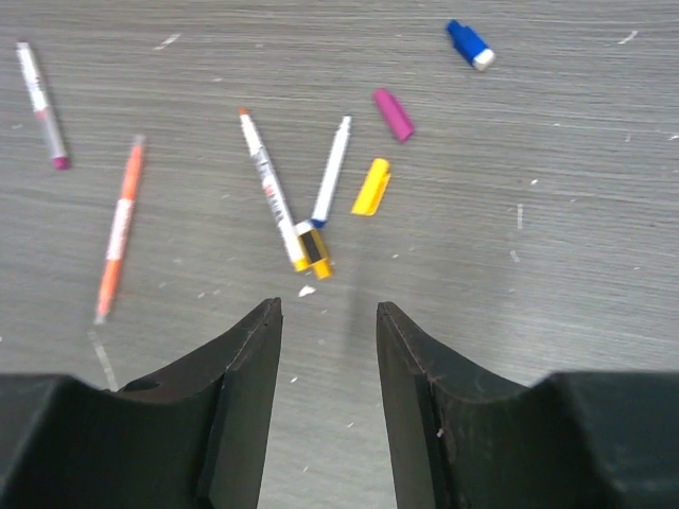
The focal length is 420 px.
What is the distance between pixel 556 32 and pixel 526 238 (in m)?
0.14

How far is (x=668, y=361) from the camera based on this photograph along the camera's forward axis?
0.814 ft

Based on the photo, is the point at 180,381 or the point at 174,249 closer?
the point at 180,381

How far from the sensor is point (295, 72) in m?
0.32

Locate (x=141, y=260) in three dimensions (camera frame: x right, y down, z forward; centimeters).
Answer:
(-15.3, 0.1, 33.0)

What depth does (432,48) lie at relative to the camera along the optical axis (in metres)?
0.30

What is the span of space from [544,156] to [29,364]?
42.8cm

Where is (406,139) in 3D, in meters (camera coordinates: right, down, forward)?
(0.051, -0.084, 0.292)

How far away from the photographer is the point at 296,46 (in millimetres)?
320

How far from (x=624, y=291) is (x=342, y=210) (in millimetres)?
188

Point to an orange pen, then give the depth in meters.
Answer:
(117, 228), 0.329 meters

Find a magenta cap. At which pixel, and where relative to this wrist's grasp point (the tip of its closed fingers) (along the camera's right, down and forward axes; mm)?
(394, 115), offset (44, -118, 139)

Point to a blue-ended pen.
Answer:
[331,164]

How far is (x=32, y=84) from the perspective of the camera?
1.186 feet

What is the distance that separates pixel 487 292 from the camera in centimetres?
27.4

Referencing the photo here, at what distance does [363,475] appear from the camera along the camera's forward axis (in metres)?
0.28

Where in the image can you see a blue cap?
[469, 45]

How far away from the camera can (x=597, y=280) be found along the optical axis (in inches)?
10.26

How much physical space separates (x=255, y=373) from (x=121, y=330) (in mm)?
274

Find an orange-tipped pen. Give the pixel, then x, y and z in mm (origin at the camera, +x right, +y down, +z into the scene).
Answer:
[271, 191], at (-45, -49, 302)

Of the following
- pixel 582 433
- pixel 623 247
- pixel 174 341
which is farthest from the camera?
pixel 174 341

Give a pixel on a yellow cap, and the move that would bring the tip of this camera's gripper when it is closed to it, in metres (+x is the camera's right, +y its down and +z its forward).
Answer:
[370,186], offset (0.028, -0.068, 0.138)

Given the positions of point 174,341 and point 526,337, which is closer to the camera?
point 526,337
